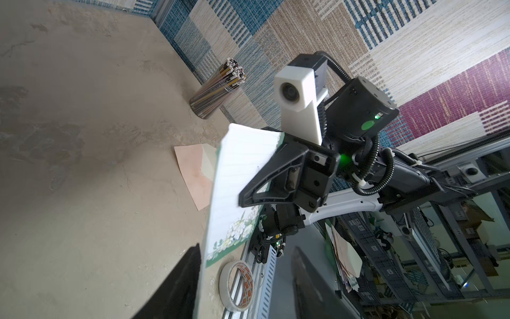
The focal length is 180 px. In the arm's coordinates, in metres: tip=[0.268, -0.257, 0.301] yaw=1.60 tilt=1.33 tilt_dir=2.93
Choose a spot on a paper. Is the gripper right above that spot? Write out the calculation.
Paper: at (237, 170)
Spot straight below the gripper: (95, 310)
Offset right in the picture ≈ 0.007 m
Offset up in the picture ≈ 0.068 m
Picture right, in the arm's axes = (cos(yaw), sin(yaw)) = (cos(1.60), sin(1.60)) = (-0.029, 1.000)
Picture up, in the arm's axes = (-sin(yaw), cos(yaw)) = (-1.000, -0.029)
Move = offset right × picture right + offset up × picture up = 0.007 × (-0.029, 1.000) + 0.068 × (-1.000, -0.029) = (-0.068, 0.005) m
Goal = tip + move = (0.268, -0.257) + (-0.068, 0.005) = (0.200, -0.252) m
Distance to move = √((-0.068)² + 0.005²) = 0.068 m
Lined up (within 0.02 m)? 0.068 ≥ 0.02, so no
